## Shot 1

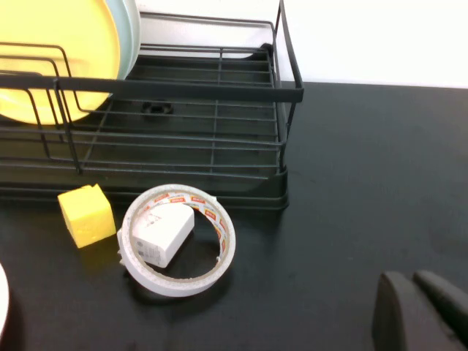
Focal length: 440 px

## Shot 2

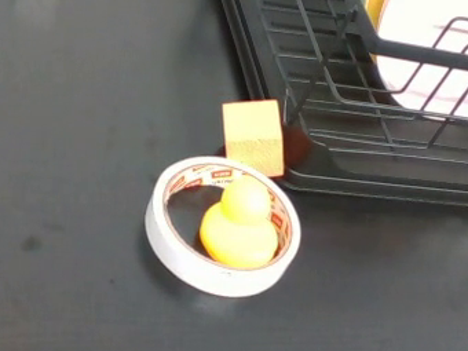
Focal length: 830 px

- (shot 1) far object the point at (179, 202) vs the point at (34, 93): the point at (34, 93)
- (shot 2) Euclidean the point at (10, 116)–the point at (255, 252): 171 mm
